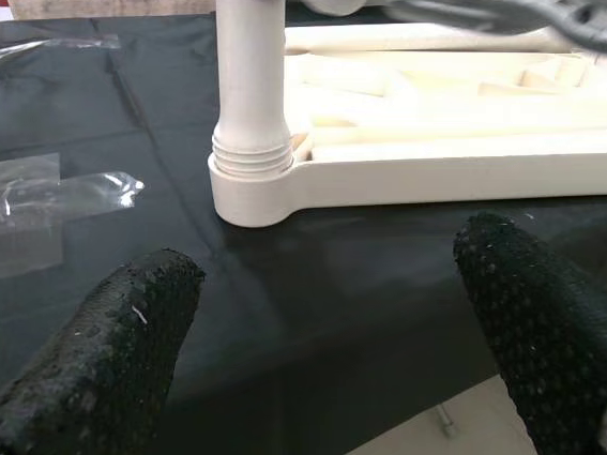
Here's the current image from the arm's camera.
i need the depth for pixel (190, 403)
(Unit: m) 0.189
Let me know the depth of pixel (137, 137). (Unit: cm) 37.2
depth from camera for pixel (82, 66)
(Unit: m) 0.518
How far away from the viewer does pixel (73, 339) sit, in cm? 6.3
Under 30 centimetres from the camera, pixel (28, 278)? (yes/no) yes
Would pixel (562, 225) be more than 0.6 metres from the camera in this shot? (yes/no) no
